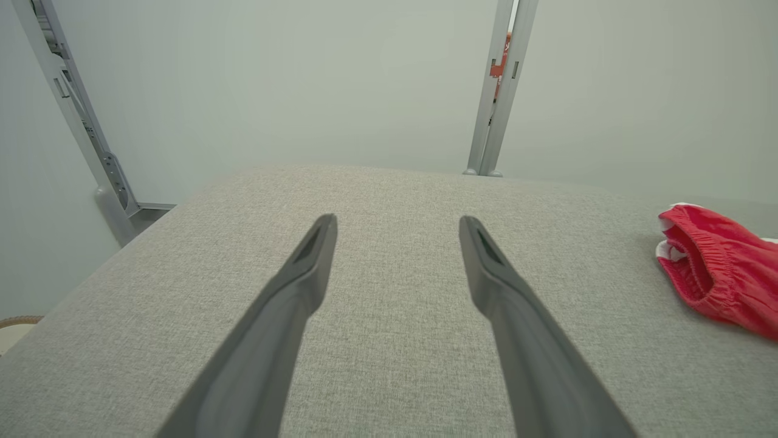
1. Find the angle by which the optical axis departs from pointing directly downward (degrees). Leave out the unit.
54
